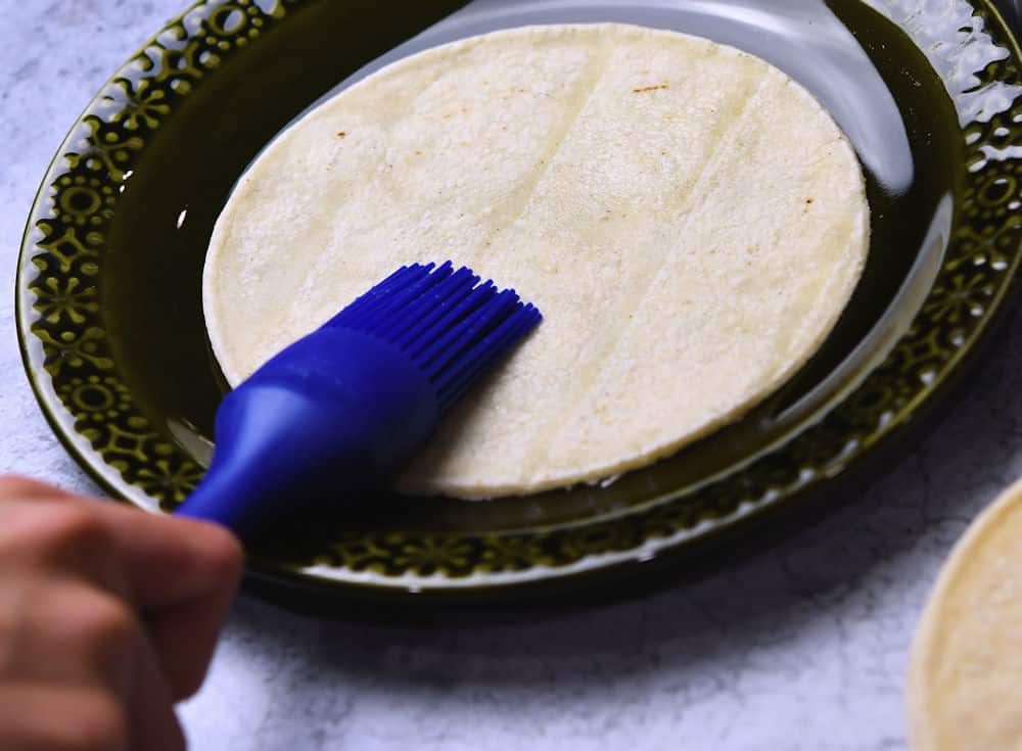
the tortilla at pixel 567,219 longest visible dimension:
15.2 cm
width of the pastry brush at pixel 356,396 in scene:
3.3 cm
